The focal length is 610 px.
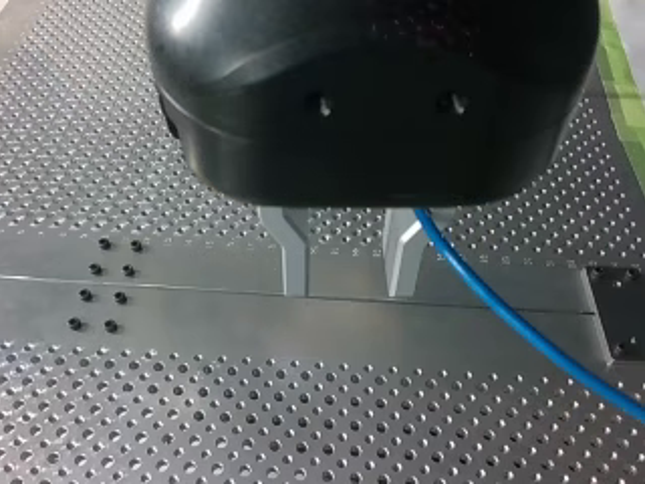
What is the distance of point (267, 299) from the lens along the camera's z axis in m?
0.538

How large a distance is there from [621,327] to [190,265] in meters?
0.381

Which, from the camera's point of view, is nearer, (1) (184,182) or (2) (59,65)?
(1) (184,182)

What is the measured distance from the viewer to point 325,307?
0.535 meters

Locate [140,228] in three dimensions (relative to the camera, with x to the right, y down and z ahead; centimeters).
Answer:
(-17.7, -1.3, 58.8)

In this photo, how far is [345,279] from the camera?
0.557 metres

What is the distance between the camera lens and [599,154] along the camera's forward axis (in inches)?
26.97

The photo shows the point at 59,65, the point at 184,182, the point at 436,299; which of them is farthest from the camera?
the point at 59,65

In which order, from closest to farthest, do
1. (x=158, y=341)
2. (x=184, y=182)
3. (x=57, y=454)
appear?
(x=57, y=454) → (x=158, y=341) → (x=184, y=182)

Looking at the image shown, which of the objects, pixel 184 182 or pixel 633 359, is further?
pixel 184 182

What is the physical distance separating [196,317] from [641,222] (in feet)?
1.450

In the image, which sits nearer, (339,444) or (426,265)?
(339,444)

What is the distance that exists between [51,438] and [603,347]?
446mm

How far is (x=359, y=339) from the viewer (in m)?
0.514

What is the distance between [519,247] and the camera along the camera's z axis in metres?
0.592

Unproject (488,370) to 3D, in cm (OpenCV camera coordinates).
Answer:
(13.5, 10.4, 50.1)

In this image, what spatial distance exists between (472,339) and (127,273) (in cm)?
30.9

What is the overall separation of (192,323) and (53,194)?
8.68 inches

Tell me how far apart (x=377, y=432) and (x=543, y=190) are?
0.327 m

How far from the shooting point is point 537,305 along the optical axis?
547 millimetres

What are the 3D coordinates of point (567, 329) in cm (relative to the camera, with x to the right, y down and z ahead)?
(20.9, 7.5, 53.1)

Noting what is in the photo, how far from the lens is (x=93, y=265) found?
55.2cm

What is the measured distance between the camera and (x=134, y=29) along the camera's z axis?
2.700 ft
